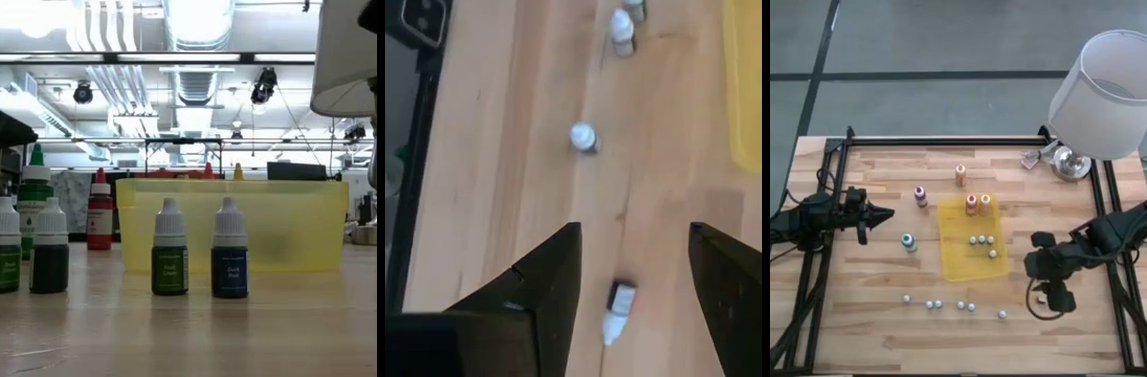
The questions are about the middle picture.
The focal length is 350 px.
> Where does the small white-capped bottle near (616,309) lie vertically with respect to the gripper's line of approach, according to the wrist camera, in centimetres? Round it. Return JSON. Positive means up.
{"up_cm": -12}
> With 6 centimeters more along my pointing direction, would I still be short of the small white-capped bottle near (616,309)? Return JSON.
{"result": true}
